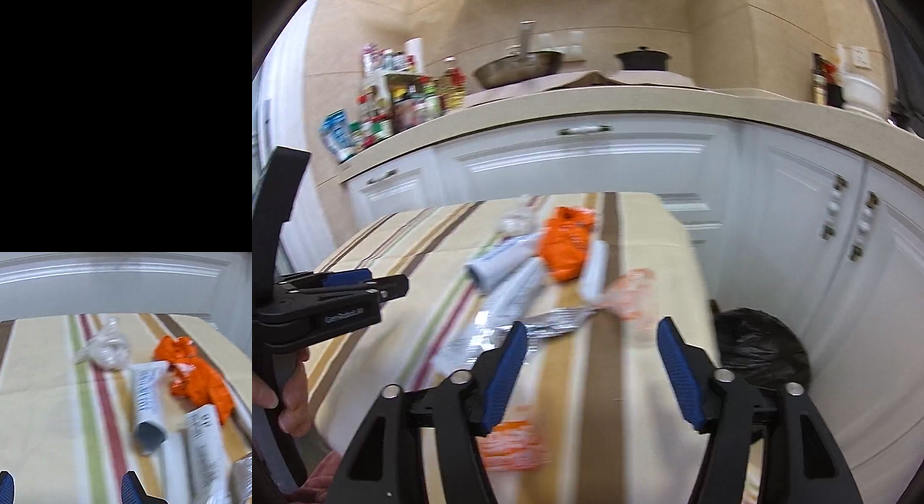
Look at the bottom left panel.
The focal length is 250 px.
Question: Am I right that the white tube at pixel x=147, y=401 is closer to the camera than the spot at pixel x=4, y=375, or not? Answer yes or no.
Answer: Yes.

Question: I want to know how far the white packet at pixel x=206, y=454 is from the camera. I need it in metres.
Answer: 0.175 m.

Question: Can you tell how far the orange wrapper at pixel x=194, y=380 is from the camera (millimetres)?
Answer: 238 mm.

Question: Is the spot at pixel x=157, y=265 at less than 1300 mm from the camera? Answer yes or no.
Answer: Yes.

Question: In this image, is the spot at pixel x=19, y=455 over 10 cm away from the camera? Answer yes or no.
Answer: Yes.

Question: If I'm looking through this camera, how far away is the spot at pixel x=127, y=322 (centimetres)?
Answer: 42.0 cm.

